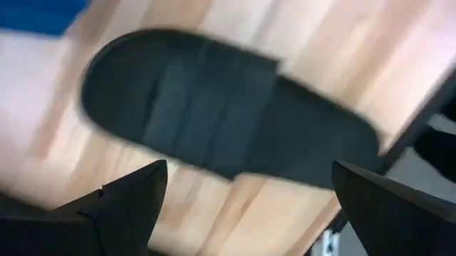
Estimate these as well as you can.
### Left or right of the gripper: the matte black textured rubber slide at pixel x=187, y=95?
left

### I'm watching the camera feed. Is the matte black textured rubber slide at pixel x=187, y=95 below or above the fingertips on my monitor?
above

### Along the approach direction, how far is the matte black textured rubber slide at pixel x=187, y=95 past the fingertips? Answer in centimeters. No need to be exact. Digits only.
8

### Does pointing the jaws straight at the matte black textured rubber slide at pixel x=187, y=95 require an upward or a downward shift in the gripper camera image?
up

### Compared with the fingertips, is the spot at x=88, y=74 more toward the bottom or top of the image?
top

